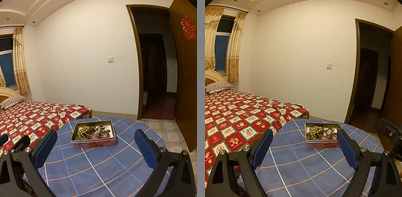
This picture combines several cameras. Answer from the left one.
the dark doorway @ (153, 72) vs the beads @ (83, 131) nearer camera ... the beads
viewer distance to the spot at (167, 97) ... 2.48 metres
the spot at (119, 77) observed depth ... 1.46 metres
